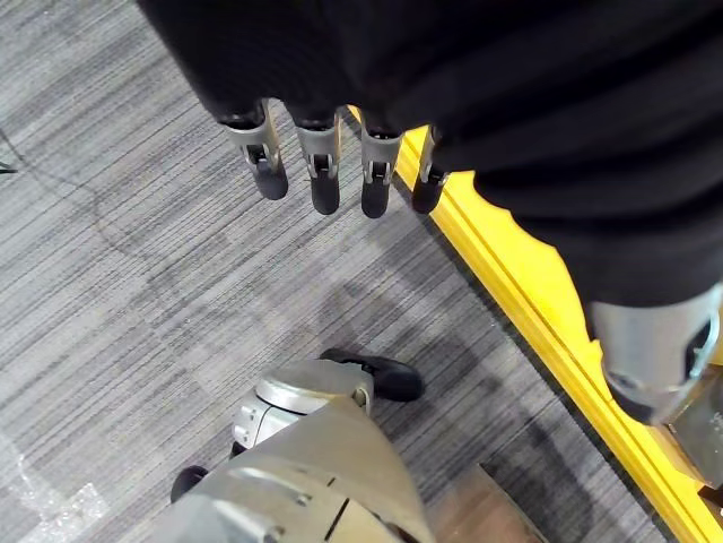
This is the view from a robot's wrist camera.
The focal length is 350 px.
Depth estimate for the point at <94, 161>, please.
Options: 146 cm | 63 cm | 96 cm | 41 cm
63 cm
Depth estimate for the point at <205, 213>, please.
Options: 13 cm | 6 cm | 63 cm | 29 cm
63 cm
Depth estimate for the point at <357, 285>, please.
Options: 64 cm | 36 cm | 20 cm | 11 cm
64 cm
